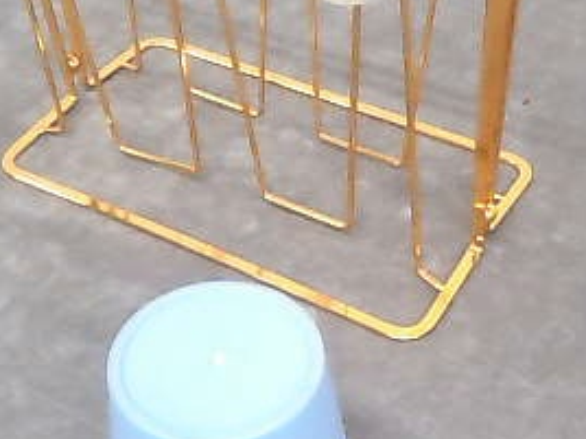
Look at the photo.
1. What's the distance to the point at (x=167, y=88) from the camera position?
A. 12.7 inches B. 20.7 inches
B
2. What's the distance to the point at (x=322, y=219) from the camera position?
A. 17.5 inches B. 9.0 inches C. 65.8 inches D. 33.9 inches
A
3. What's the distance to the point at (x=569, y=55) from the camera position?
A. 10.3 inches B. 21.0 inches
B
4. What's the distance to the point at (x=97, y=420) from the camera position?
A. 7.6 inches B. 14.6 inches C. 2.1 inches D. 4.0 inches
B
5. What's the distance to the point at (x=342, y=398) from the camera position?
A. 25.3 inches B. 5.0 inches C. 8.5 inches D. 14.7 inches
D
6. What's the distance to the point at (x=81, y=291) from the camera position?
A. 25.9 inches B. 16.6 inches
B
